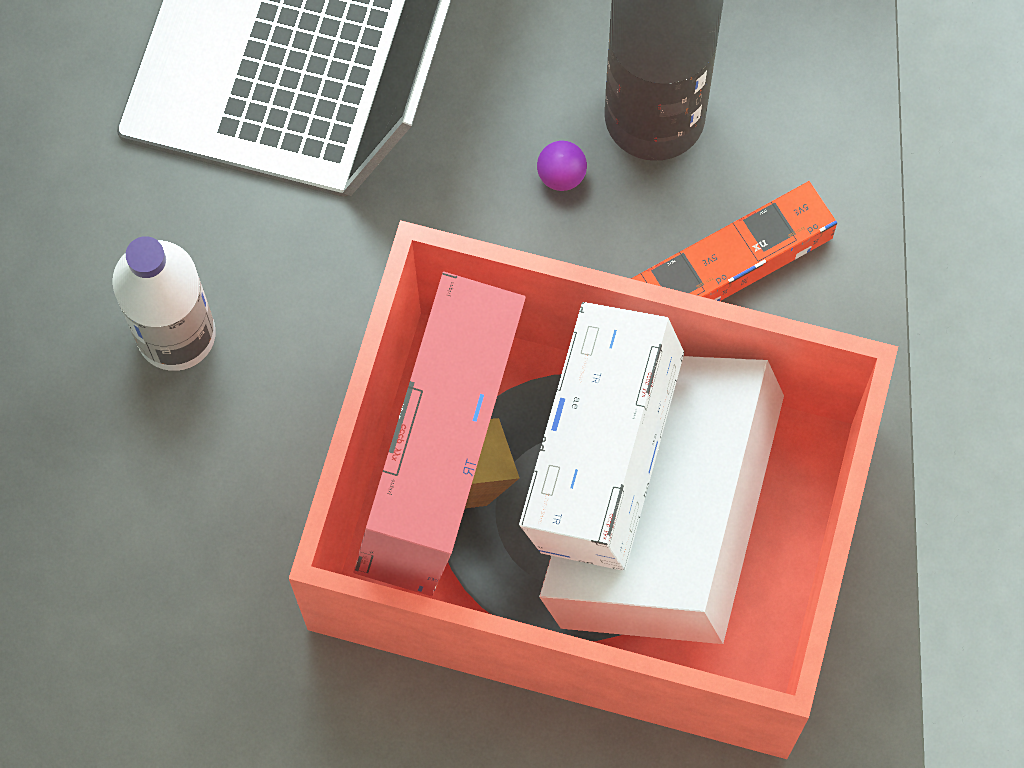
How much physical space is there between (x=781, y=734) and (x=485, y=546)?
0.295 meters

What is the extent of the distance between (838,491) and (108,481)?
1.969 ft

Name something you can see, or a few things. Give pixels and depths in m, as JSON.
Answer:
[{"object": "box", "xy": [748, 247], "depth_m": 2.140}]

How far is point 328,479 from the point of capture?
194.0 centimetres

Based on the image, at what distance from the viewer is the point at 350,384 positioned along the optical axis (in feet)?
6.445

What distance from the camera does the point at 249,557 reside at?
209.7 cm

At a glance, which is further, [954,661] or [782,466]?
[954,661]

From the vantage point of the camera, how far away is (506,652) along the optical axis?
195.1 centimetres

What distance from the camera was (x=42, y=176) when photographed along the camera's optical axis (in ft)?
7.239

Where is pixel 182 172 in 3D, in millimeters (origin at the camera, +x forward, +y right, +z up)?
(2206, -284, 183)

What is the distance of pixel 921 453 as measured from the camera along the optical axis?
3018 millimetres

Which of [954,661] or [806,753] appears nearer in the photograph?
[806,753]

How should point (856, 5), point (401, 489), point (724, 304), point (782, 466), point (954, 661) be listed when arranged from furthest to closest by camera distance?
point (954, 661) → point (856, 5) → point (782, 466) → point (724, 304) → point (401, 489)

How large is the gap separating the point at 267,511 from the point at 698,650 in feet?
1.220

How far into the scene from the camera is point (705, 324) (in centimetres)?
200.0

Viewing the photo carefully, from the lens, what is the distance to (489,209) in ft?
7.195

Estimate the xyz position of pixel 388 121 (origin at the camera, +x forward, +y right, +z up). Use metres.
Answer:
(2.078, -0.100, 0.213)

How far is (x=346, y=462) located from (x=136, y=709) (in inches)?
11.19
